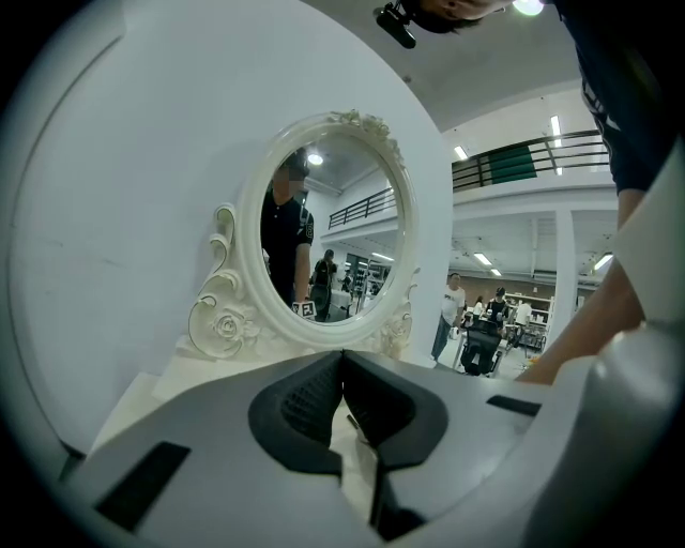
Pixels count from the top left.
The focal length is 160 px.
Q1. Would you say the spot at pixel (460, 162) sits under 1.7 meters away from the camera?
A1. No.

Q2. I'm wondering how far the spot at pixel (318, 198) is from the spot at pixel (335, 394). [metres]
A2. Measured point to point, the spot at pixel (335, 394) and the spot at pixel (318, 198) are 0.432 meters apart.

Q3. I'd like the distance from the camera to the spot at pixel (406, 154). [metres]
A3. From the lens, the spot at pixel (406, 154) is about 0.555 meters away.

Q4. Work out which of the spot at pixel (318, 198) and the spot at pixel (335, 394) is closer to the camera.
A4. Weighing the spot at pixel (318, 198) against the spot at pixel (335, 394) for camera distance, the nearer is the spot at pixel (335, 394).

